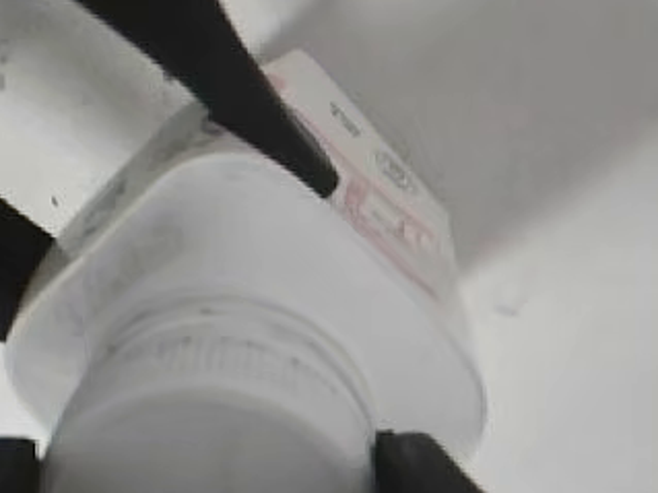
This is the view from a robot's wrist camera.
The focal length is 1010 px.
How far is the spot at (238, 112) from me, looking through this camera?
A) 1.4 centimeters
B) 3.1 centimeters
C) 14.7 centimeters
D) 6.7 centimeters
C)
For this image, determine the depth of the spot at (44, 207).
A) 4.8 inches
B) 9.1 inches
B)
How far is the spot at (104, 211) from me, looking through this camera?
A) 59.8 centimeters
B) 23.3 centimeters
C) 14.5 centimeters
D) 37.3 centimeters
C)
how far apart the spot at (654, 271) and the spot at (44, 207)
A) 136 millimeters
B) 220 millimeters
A)
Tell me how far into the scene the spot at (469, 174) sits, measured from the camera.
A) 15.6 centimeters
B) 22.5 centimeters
B)
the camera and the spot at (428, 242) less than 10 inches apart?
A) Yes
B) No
A)
